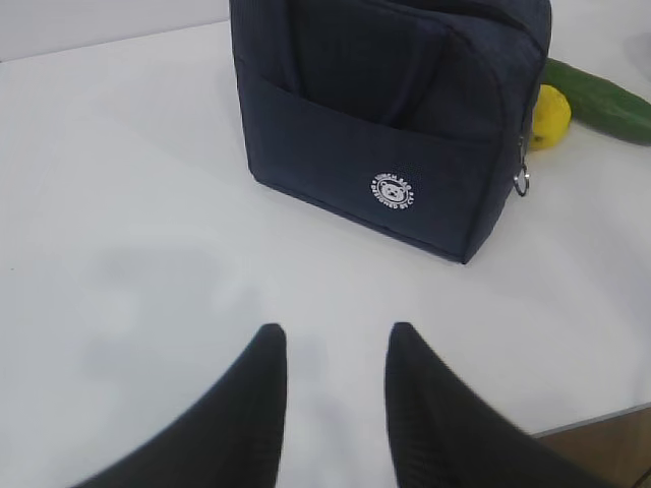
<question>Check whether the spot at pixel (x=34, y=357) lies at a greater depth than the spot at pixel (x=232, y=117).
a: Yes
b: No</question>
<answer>b</answer>
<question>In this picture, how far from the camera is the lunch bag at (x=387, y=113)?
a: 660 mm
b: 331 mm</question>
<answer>b</answer>
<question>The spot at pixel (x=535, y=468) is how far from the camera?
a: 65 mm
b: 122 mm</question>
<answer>a</answer>
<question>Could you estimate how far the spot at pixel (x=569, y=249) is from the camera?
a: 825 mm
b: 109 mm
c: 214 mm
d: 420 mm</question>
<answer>d</answer>
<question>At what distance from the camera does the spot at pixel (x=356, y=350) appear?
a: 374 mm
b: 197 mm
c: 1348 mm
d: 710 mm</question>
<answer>a</answer>
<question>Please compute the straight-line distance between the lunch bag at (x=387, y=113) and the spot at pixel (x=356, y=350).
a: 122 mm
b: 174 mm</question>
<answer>b</answer>
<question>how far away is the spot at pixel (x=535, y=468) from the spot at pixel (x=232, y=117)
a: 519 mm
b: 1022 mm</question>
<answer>a</answer>
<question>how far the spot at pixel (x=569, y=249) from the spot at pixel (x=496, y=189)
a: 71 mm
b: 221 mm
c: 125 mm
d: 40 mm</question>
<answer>c</answer>
